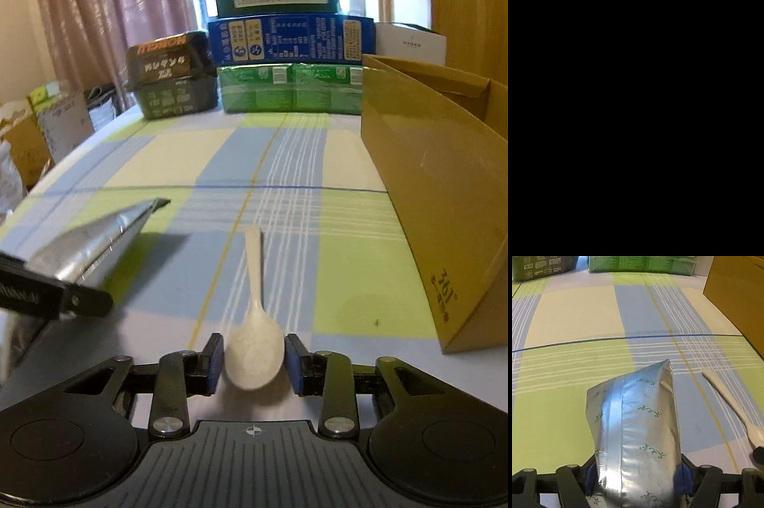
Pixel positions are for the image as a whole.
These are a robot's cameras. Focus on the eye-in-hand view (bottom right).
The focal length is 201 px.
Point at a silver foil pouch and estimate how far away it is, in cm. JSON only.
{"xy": [641, 425], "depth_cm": 13.1}
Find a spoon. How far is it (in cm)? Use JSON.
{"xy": [732, 399], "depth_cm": 23.0}
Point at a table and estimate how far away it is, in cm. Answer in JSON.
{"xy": [563, 318], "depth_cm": 27.5}
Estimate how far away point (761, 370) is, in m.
0.274
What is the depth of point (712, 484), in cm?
8.2
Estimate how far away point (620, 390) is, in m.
0.153
